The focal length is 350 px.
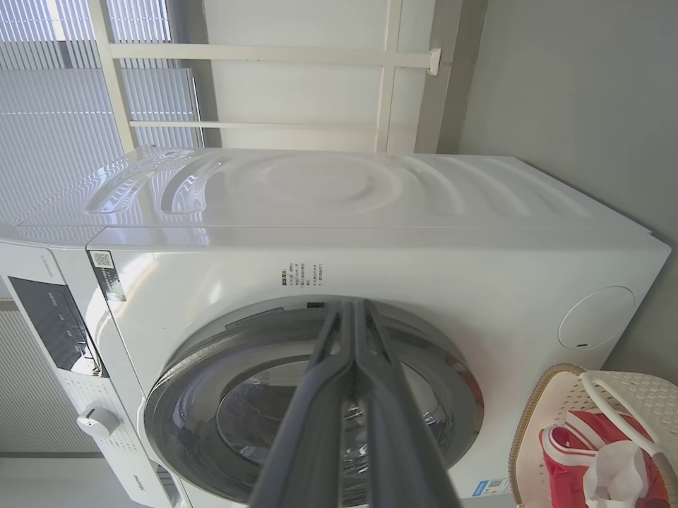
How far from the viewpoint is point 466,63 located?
87.0cm

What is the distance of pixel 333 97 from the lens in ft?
3.437

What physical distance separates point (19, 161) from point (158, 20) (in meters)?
0.693

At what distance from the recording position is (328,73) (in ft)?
3.324

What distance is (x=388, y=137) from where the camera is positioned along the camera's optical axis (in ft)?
3.646

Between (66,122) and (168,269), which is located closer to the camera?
(168,269)

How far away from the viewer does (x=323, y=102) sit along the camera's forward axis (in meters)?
1.053

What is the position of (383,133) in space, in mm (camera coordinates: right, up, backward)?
(141, 381, -1091)

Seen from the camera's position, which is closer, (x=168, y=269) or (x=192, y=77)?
(x=168, y=269)

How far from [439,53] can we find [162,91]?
80.4cm

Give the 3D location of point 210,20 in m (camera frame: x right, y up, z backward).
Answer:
(-0.355, 0.643, -0.933)

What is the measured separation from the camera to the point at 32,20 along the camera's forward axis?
0.936 meters

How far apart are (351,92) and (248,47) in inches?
12.44

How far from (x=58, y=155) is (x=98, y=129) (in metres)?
0.176

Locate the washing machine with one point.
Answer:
[329,211]

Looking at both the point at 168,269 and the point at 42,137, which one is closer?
the point at 168,269

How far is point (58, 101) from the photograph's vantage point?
1.038 metres

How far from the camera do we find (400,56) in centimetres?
96.4
